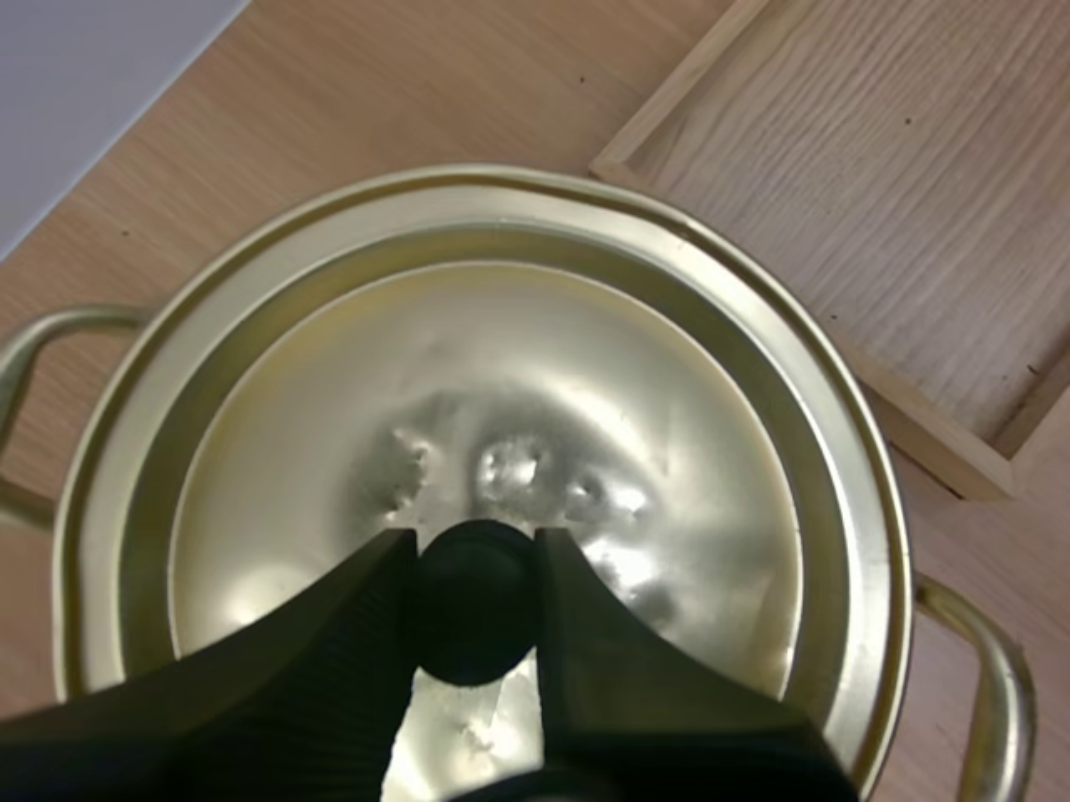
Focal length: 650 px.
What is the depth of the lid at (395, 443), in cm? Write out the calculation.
Physical size ≈ 16.3 cm
Endpoints: (99, 408), (896, 504)
Apparent size = √((896 - 99)² + (504 - 408)²) = 803 px
Distance from the camera = focal length · physical size / apparent size = 650 · 16.3 / 803 = 13.2 cm
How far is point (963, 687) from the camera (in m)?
0.201
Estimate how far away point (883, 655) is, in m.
0.129
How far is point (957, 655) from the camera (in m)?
0.202
